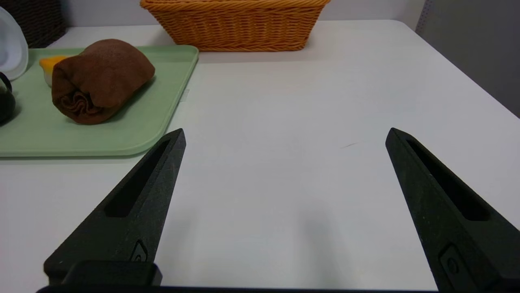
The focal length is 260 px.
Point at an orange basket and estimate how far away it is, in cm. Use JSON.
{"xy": [237, 24], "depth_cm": 40.7}
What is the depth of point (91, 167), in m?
0.253
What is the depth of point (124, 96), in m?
0.304
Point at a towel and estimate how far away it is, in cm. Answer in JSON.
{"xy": [102, 79], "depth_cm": 27.3}
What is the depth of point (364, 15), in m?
0.561
